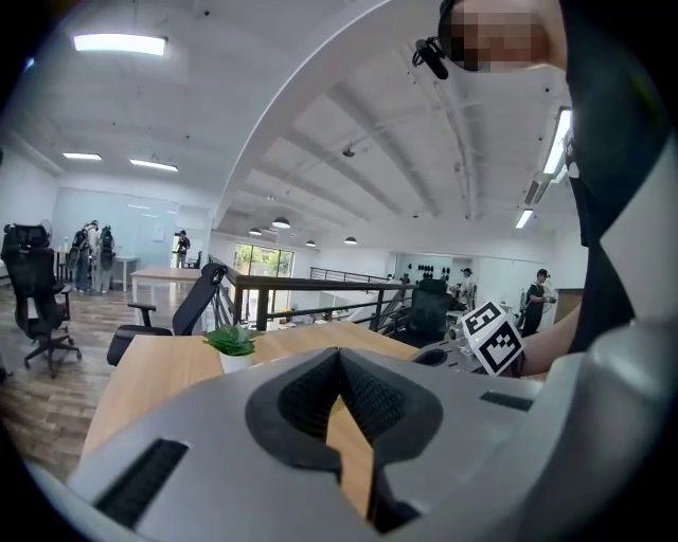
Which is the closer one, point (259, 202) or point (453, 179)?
point (453, 179)

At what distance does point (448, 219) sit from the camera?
4679mm

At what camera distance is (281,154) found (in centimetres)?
310.7

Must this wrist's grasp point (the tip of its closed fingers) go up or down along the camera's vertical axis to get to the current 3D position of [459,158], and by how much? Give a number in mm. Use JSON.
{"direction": "up", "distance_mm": 2063}

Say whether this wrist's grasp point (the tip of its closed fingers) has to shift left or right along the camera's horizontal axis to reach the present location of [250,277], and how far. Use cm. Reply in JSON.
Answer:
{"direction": "left", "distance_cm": 49.7}

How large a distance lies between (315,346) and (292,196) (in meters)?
5.306

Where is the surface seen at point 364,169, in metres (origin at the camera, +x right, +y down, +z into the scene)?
(0.659, -2.550, 3.580)

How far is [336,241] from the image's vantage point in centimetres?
654.3

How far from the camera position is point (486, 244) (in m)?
3.901

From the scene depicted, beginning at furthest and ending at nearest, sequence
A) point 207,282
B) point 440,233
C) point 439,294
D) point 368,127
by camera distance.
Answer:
point 440,233 → point 368,127 → point 439,294 → point 207,282

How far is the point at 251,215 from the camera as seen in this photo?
18.891 ft

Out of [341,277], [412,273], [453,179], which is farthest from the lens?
[341,277]

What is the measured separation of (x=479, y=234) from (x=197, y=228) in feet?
27.346

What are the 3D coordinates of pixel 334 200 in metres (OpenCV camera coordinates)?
(-0.140, -2.343, 5.000)

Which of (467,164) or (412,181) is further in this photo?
(412,181)

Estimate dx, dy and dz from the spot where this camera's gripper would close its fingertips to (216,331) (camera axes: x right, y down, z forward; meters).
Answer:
(-0.375, 0.128, 0.289)

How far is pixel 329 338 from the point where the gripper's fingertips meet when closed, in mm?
769

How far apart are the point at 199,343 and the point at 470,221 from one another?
6444 mm

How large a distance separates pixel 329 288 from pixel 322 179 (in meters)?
3.909

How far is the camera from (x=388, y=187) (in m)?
4.184

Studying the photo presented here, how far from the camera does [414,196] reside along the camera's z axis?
4.270 m

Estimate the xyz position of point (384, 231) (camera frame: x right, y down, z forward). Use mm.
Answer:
(1731, -1547, 5877)

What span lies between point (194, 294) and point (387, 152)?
360.2 centimetres

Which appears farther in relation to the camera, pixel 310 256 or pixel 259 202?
pixel 310 256

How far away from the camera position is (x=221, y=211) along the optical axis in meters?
3.176

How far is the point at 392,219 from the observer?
5.773 m

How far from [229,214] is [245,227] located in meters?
0.776
